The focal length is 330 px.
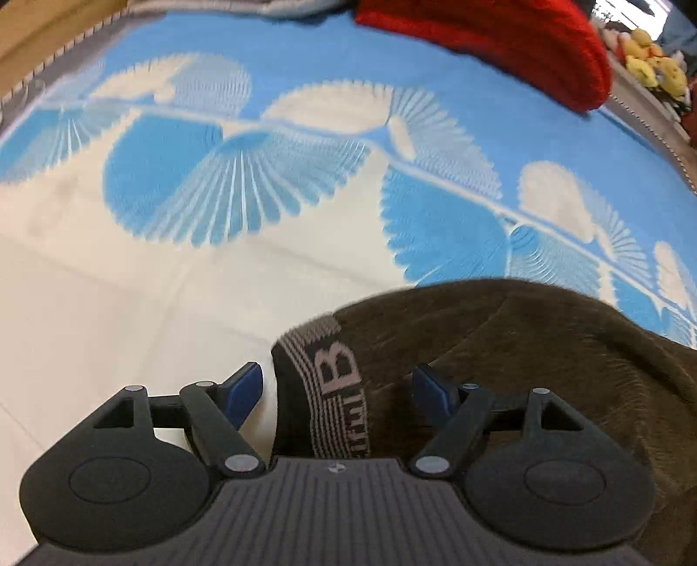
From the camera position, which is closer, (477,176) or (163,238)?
(163,238)

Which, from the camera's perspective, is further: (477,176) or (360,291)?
(477,176)

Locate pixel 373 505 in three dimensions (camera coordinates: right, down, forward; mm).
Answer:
(6, 39, 50)

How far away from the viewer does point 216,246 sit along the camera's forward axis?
24.3 cm

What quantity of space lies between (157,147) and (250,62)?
20.9 centimetres

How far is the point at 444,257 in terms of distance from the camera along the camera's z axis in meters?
0.270

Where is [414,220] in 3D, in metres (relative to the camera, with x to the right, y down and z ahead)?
(0.066, -0.064, 0.281)

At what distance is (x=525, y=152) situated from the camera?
0.368 m

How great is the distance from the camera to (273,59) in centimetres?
37.8

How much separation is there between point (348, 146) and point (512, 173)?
0.679 ft

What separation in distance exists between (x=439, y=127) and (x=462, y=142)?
0.034m

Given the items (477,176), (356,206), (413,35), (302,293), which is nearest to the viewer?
(302,293)

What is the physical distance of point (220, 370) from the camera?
0.204 metres

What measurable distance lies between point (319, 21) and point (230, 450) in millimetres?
693

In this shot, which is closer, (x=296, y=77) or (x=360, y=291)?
(x=360, y=291)

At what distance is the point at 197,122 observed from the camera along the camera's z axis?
30.4cm

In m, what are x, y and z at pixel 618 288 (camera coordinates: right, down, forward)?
(0.354, -0.004, 0.299)

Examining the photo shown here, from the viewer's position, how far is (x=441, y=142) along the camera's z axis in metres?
0.339

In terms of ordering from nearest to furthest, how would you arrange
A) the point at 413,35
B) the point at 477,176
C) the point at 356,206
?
the point at 356,206
the point at 477,176
the point at 413,35

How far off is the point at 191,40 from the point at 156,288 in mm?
493

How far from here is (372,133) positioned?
325mm

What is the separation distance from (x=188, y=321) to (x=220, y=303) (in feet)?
0.089

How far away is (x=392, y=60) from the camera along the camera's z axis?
41.7cm
